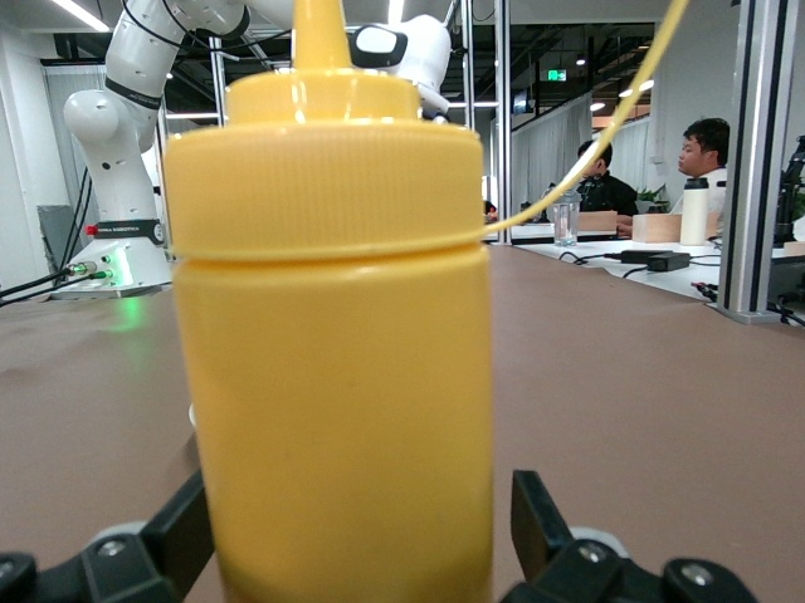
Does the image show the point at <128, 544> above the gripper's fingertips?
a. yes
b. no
b
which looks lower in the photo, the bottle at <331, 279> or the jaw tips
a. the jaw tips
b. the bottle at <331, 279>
a
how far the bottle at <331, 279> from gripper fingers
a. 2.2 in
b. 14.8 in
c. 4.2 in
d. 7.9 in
c
